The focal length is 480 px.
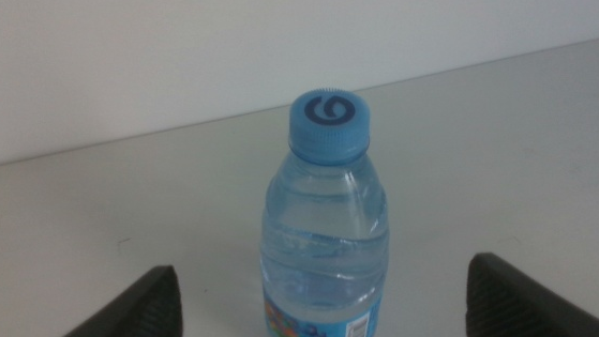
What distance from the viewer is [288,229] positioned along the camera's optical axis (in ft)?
0.720

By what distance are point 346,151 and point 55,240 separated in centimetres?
25.0

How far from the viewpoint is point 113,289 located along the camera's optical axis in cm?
31.7

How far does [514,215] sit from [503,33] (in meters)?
0.230

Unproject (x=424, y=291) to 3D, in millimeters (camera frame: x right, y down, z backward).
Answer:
(82, 81, -315)

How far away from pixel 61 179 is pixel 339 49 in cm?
26.1

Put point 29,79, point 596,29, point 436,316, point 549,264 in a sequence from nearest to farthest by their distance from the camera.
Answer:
point 436,316 < point 549,264 < point 29,79 < point 596,29

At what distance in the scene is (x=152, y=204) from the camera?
0.373 metres

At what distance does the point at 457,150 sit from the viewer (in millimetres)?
423

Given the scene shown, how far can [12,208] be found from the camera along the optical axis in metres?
0.369

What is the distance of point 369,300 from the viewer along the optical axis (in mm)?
243

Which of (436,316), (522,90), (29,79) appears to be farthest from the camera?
(522,90)

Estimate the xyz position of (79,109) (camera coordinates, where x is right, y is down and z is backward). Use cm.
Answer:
(-17.8, -4.8, -40.3)

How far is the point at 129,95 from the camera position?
1.344ft

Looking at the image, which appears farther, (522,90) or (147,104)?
(522,90)

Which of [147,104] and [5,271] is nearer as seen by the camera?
[5,271]

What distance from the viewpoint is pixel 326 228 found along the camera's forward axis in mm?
216

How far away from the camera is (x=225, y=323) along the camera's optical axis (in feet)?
0.980

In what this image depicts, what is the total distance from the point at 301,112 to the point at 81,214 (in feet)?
0.793

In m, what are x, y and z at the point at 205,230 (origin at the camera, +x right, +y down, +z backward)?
(-0.068, 0.045, -0.354)

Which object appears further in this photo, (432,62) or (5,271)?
(432,62)

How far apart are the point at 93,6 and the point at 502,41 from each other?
15.53 inches

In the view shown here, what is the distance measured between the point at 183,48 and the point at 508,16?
0.326 m
